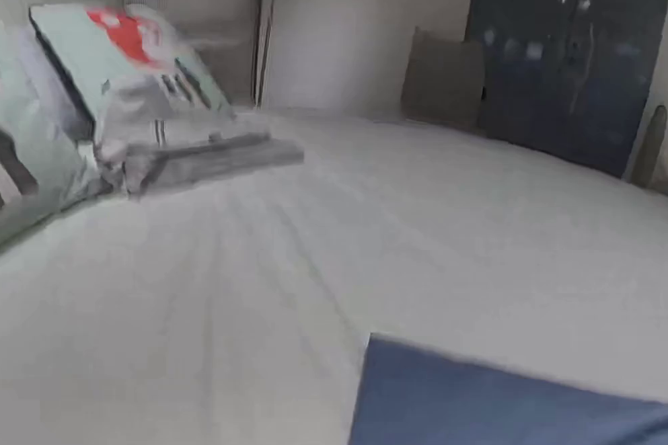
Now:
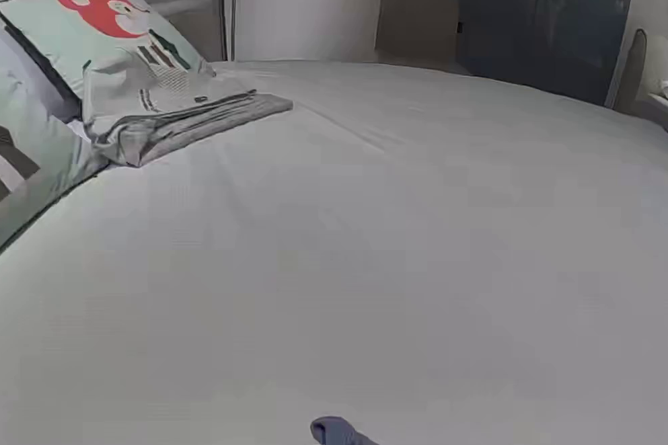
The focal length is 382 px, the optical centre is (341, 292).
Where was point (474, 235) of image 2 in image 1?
[474, 307]
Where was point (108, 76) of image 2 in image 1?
[124, 101]
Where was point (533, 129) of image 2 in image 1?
[548, 199]
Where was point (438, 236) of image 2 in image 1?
[436, 305]
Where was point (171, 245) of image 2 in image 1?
[152, 283]
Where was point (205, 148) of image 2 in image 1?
[209, 188]
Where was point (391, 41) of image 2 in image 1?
[415, 102]
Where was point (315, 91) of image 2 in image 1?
[330, 142]
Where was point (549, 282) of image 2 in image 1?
[551, 364]
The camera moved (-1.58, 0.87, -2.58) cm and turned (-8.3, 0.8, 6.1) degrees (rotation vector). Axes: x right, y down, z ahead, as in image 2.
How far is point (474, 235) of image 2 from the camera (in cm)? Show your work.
In image 1: (474, 307)
Lens distortion: small
With the camera's turn undone = (474, 307) rotated by (8.3, -0.8, -6.1) degrees = (467, 238)
Shift in x = 467 - 474 = -7 px, too small to triangulate
Depth by eye ≈ 36.0 cm
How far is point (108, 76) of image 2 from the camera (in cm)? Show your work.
In image 1: (124, 101)
Lens distortion: too large to triangulate
Depth by eye ≈ 49.6 cm
